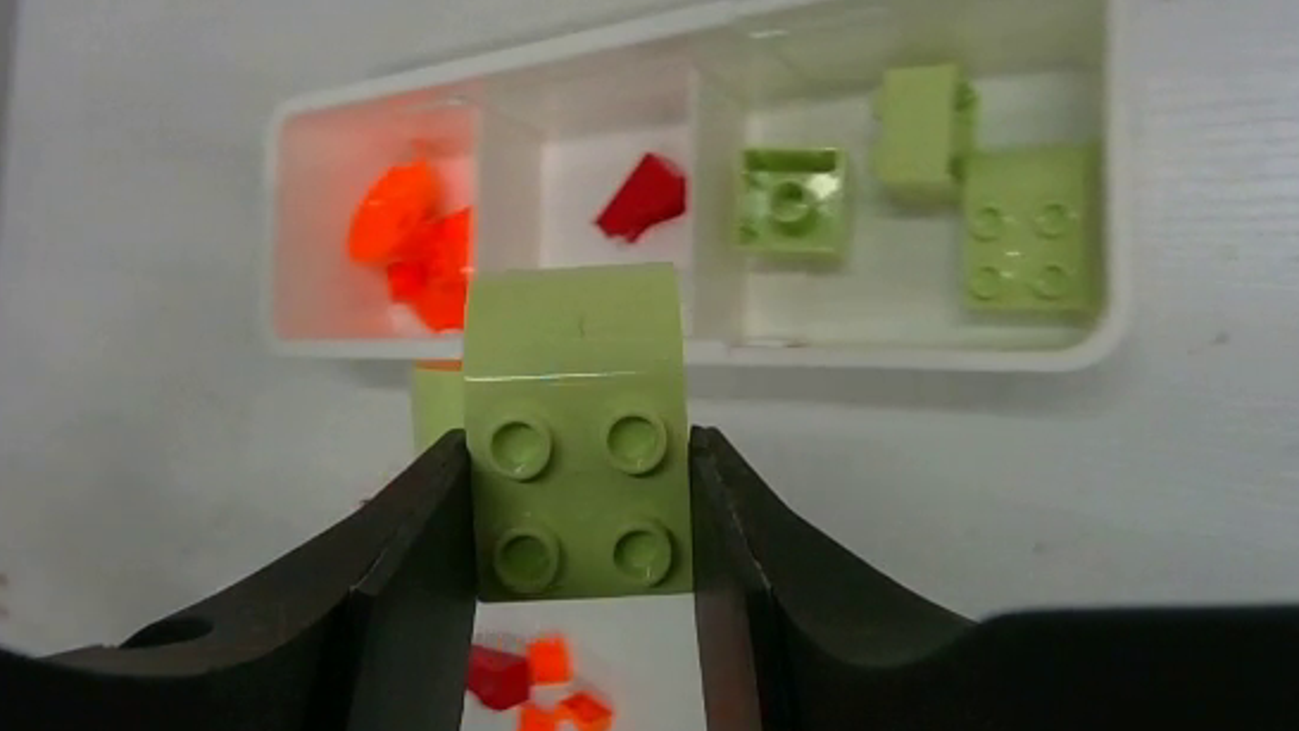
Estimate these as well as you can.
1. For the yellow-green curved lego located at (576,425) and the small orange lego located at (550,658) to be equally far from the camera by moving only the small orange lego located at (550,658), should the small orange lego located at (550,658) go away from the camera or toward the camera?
Toward the camera
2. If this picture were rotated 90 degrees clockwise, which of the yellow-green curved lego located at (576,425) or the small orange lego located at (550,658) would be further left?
The small orange lego
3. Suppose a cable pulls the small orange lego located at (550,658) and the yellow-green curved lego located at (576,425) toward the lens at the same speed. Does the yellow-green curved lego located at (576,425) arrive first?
Yes
